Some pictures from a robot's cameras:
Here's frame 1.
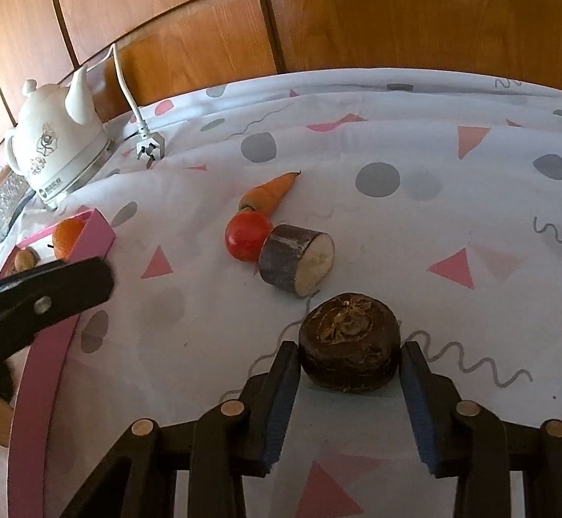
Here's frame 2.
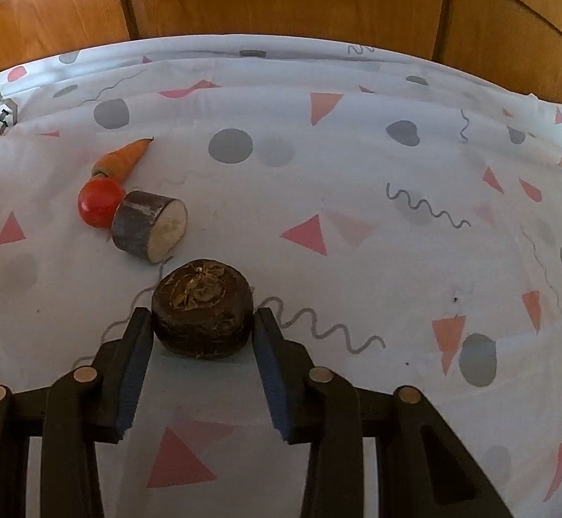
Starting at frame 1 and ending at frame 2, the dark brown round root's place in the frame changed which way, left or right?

left

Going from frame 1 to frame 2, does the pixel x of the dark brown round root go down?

yes

